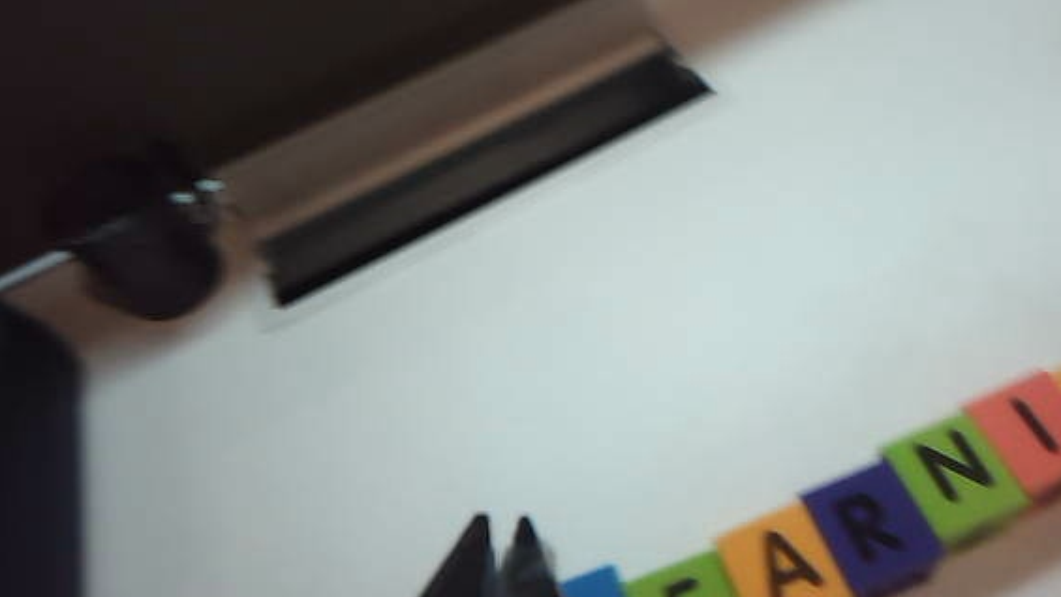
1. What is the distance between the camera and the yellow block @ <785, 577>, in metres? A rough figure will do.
0.41 m
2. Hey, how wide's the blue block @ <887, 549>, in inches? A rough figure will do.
2 in
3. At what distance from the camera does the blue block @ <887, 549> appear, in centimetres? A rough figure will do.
41 cm
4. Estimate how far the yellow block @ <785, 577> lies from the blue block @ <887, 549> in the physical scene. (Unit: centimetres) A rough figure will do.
5 cm
